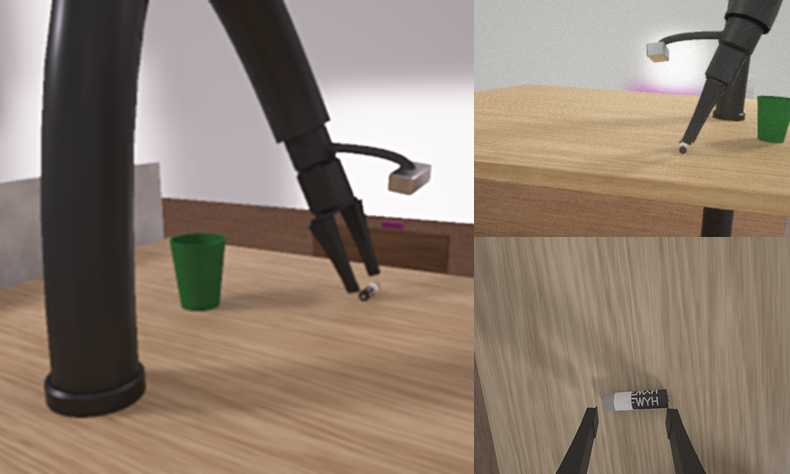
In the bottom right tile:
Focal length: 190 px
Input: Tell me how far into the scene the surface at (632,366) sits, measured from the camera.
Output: 159 mm
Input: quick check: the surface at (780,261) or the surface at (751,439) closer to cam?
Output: the surface at (780,261)
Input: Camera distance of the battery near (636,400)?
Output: 148 mm
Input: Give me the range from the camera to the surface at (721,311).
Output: 141 mm
